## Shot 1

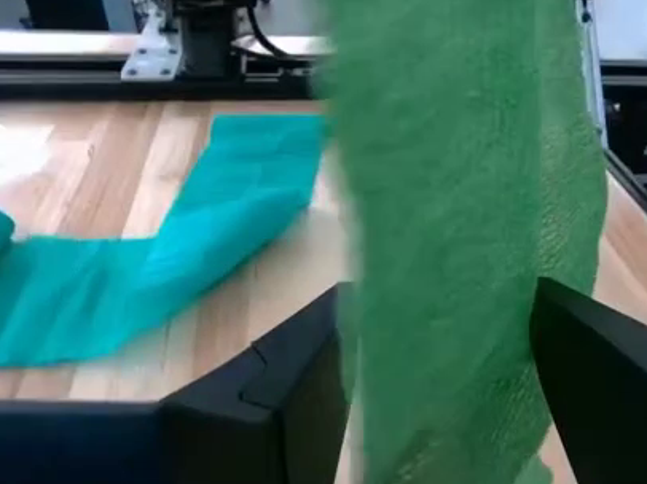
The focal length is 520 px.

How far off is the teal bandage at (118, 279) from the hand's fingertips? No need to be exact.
28 centimeters

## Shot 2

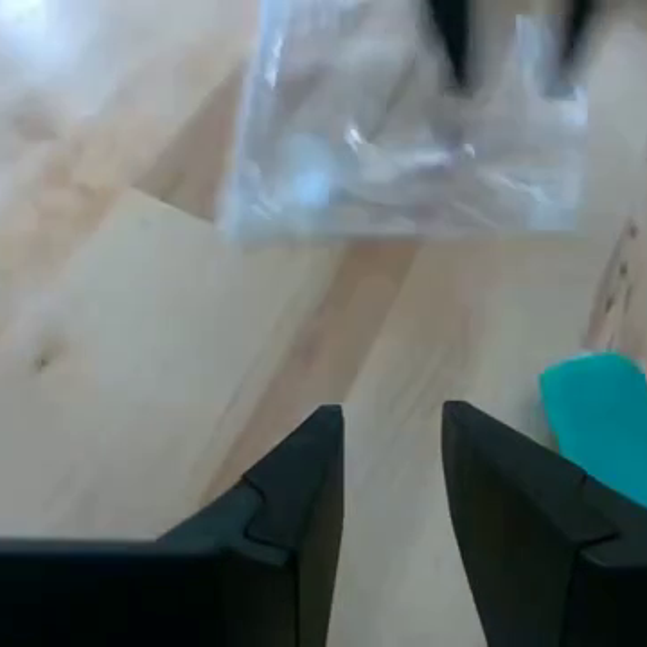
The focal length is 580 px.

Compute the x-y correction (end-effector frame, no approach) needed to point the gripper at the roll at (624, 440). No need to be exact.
9 centimeters to the right and 5 centimeters down

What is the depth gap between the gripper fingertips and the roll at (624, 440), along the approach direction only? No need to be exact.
9 centimeters

